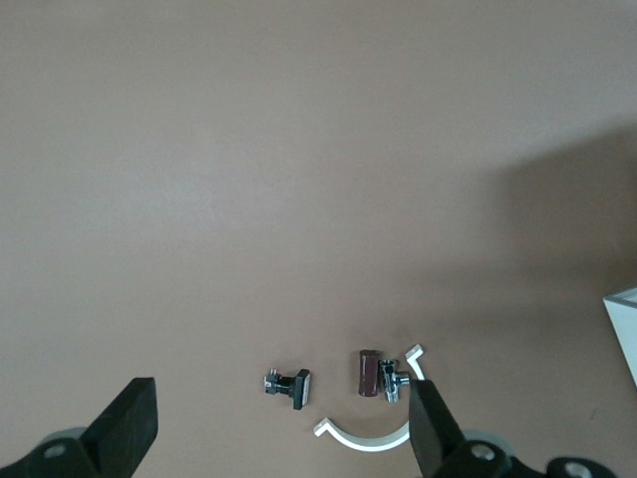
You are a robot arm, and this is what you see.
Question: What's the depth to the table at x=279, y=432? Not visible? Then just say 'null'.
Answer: The table at x=279, y=432 sits about 65cm away.

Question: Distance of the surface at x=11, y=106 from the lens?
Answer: It's roughly 65cm from the lens.

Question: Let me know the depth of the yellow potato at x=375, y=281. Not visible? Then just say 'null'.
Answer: null

